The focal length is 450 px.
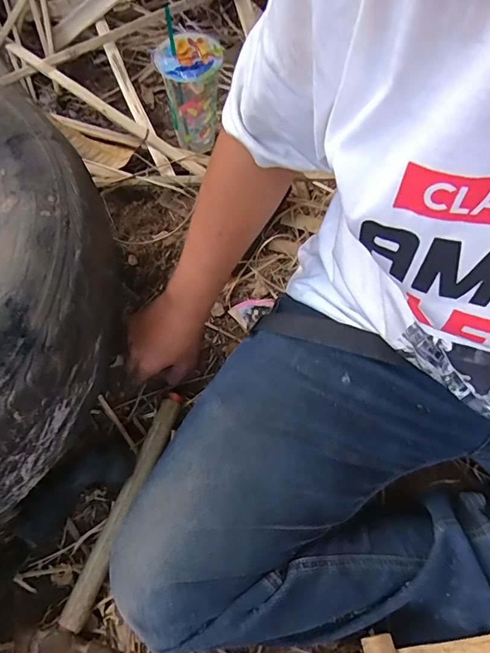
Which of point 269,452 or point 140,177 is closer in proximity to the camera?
point 269,452

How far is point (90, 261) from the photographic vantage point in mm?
425

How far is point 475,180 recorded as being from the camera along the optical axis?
0.753 feet

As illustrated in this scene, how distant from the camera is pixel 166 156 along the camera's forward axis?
693 mm

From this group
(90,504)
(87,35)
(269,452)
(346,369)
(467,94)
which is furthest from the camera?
(87,35)

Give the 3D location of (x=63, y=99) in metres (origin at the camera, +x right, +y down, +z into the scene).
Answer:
(-0.310, -0.386, 0.766)

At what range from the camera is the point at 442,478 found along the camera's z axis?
0.527 m

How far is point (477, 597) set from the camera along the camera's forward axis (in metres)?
0.439

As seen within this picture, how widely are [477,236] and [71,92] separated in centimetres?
75.0

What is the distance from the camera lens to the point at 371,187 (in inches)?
9.97

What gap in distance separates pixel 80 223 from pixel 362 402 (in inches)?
12.41

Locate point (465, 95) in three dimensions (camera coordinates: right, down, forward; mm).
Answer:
(97, -102, 205)

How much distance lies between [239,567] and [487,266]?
28.0 cm

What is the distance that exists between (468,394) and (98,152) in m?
0.642

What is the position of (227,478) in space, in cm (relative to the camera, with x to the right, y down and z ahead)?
(-1.5, 12.7, 36.9)

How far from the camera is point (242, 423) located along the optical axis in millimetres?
394

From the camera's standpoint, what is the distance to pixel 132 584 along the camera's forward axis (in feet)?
1.110

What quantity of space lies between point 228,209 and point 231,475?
0.807 ft

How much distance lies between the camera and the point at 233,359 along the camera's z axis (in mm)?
482

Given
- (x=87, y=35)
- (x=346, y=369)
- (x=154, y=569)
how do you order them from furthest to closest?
(x=87, y=35) > (x=346, y=369) > (x=154, y=569)

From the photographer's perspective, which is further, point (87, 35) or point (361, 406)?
point (87, 35)

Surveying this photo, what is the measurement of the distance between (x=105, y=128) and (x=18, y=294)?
19.59 inches

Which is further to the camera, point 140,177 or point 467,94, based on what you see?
point 140,177
